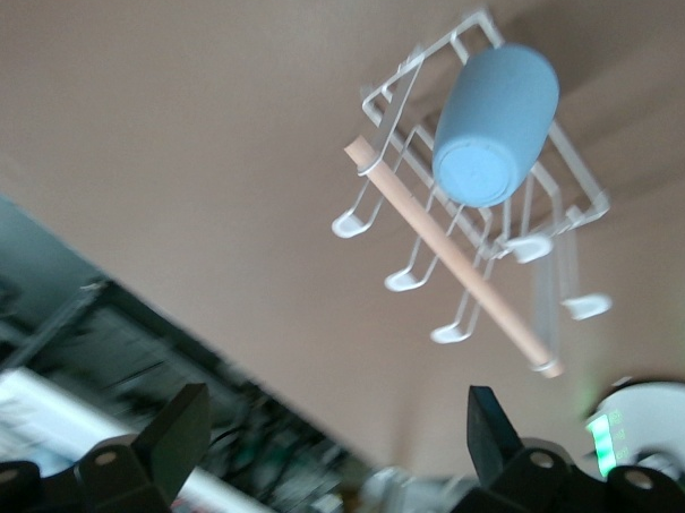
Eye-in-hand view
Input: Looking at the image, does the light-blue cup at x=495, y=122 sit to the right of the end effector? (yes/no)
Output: yes
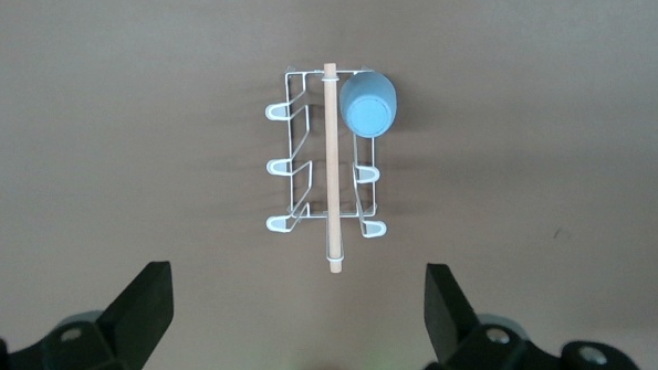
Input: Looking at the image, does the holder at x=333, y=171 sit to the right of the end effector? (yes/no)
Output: yes
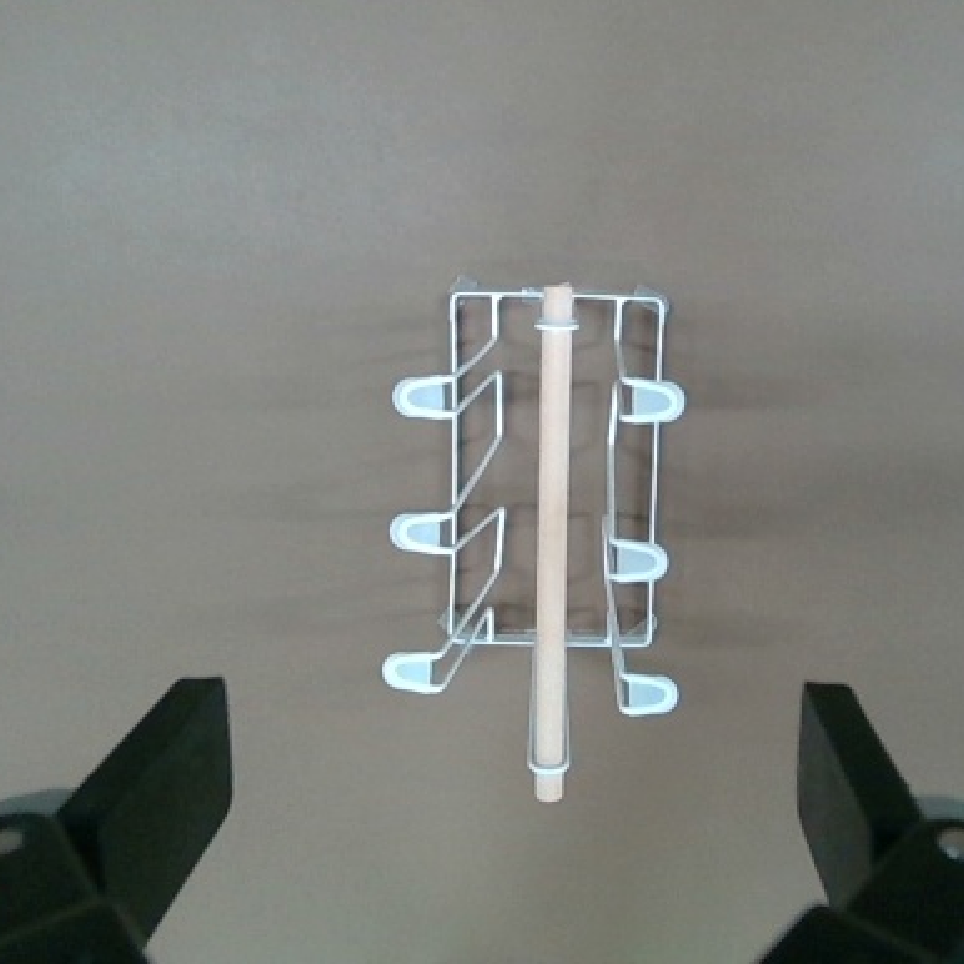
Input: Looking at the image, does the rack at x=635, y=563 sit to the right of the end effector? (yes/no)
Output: yes
